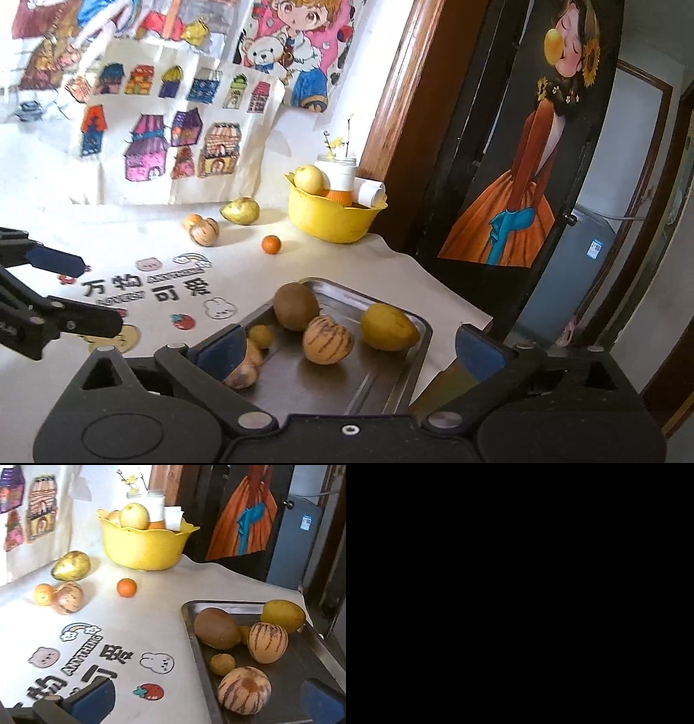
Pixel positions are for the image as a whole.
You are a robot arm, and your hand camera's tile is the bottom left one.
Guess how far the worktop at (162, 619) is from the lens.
42.9 centimeters

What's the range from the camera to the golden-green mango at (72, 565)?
45.5 centimeters

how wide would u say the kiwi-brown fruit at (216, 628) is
6.6 centimeters

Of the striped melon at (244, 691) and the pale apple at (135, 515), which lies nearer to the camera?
the striped melon

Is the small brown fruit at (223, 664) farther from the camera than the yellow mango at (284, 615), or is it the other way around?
the yellow mango

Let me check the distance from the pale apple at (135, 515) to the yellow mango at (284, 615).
30.4 centimeters

